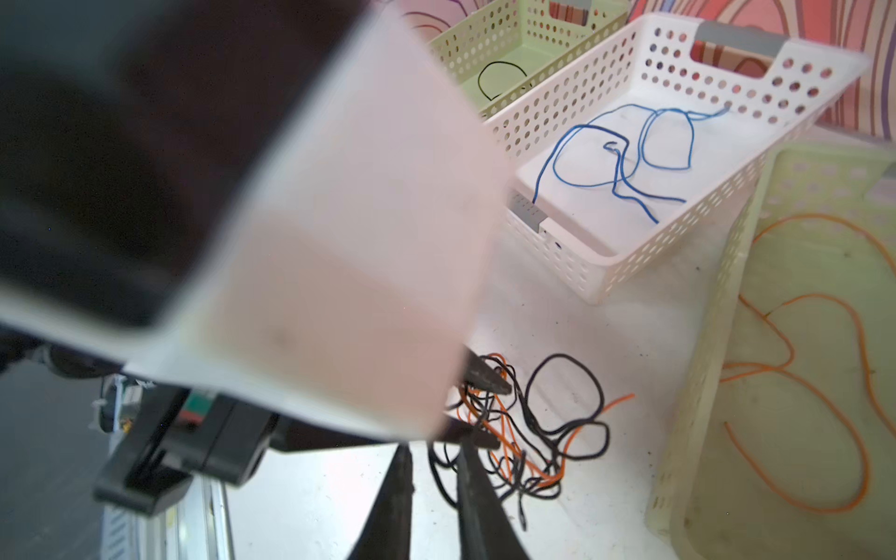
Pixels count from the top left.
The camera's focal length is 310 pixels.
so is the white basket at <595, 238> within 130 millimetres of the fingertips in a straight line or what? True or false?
False
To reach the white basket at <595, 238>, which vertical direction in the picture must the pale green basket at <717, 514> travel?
Up
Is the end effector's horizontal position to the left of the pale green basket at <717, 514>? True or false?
True
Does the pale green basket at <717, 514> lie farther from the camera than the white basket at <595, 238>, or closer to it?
Closer
